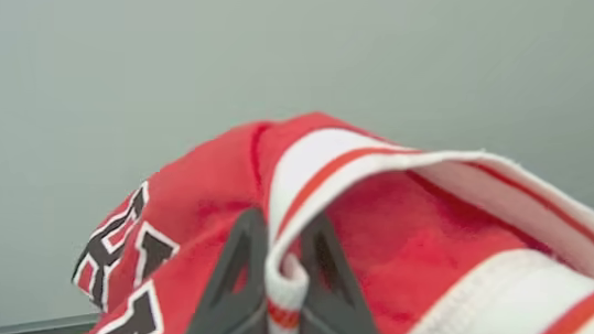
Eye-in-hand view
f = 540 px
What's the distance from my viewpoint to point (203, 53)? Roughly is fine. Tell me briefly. The camera sees point (203, 53) at a depth of 47 centimetres.
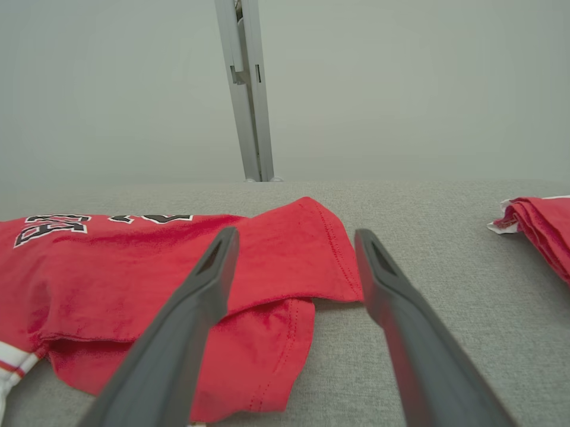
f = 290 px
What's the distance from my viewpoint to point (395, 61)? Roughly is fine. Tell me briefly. The camera sees point (395, 61) at a depth of 59 centimetres.
